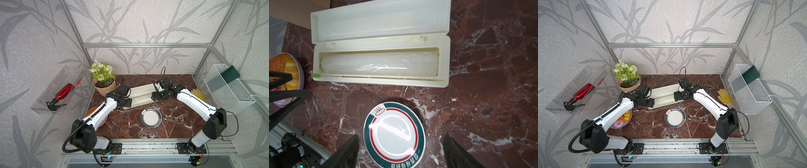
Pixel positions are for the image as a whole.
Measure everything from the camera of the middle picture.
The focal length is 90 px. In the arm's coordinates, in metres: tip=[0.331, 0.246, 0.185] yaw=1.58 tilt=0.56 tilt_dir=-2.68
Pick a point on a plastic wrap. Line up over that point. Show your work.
Plastic wrap: pixel (379, 65)
Where the gripper would land: (417, 106)
Gap right in the picture ~ -0.078 m
Gap up in the picture ~ 0.094 m
Picture right, in the arm's axes = (cos(yaw), sin(yaw)) = (cos(1.58), sin(1.58)) = (-0.009, 1.000)
Picture up, in the arm's axes = (-sin(yaw), cos(yaw)) = (-1.000, -0.009)
Move = gap right * picture right + gap up * picture up = -0.078 * (-0.009, 1.000) + 0.094 * (-1.000, -0.009) = (-0.093, -0.079) m
Goal = tip + move = (0.331, 0.246) + (-0.093, -0.079) = (0.238, 0.167) m
Length of the move = sqrt((-0.093)**2 + (-0.079)**2) = 0.122 m
Already lined up (within 0.02 m)? 0.122 >= 0.02, so no
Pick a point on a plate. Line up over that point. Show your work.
Plate: pixel (393, 134)
Where the gripper would land: (417, 106)
Gap right in the picture ~ -0.067 m
Gap up in the picture ~ -0.079 m
Picture right, in the arm's axes = (cos(yaw), sin(yaw)) = (cos(1.58), sin(1.58)) = (-0.009, 1.000)
Picture up, in the arm's axes = (-sin(yaw), cos(yaw)) = (-1.000, -0.009)
Move = gap right * picture right + gap up * picture up = -0.067 * (-0.009, 1.000) + (-0.079) * (-1.000, -0.009) = (0.080, -0.066) m
Goal = tip + move = (0.331, 0.246) + (0.080, -0.066) = (0.411, 0.180) m
Length of the move = sqrt(0.080**2 + (-0.066)**2) = 0.104 m
Already lined up (within 0.02 m)? 0.104 >= 0.02, so no
